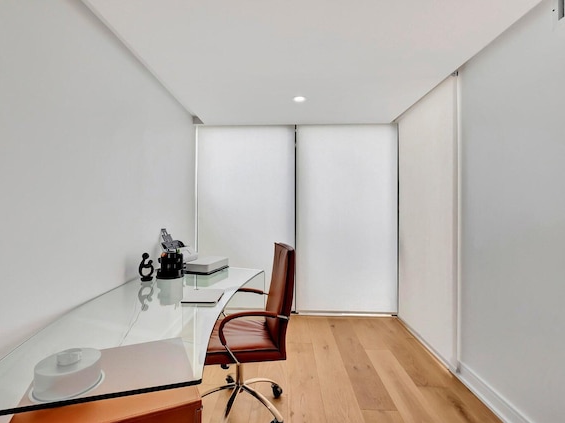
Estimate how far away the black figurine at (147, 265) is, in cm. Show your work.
Opposite edges: (146, 252), (146, 281)
Real size ≈ 21.9 cm
Size in the image = 281 − 252 = 29 px
Focal length ≈ 300 px
Depth = focal length × real size ÷ size in the image = 300 × 21.9 ÷ 29 = 226.6 cm
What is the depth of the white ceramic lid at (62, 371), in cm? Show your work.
Opposite edges: (31, 383), (102, 370)
Real size ≈ 21.3 cm
Size in the image = √((102 − 31)² + (383 − 370)²) = 72 px
Depth = focal length × real size ÷ size in the image = 300 × 21.3 ÷ 72 = 88.8 cm
